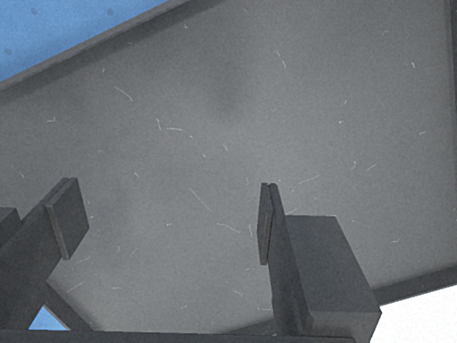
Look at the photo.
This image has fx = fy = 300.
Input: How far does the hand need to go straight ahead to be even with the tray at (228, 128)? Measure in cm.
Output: approx. 6.1 cm
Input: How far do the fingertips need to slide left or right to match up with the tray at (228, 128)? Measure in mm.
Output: right by 21 mm
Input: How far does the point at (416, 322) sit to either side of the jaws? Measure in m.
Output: right by 0.175 m
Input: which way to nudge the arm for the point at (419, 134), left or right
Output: right
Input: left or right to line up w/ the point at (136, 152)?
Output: left
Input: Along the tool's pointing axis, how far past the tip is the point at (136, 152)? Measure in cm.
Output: approx. 5.9 cm
